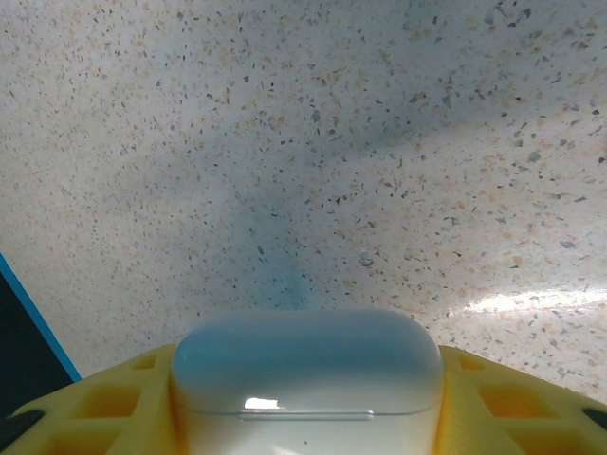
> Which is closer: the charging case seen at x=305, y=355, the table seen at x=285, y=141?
The nearer one is the charging case.
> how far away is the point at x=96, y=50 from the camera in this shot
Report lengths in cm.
Its depth is about 21.3 cm.
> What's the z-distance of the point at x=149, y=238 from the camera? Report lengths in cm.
I'd say 26.5 cm.
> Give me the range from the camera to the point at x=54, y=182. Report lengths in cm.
30.0 cm.
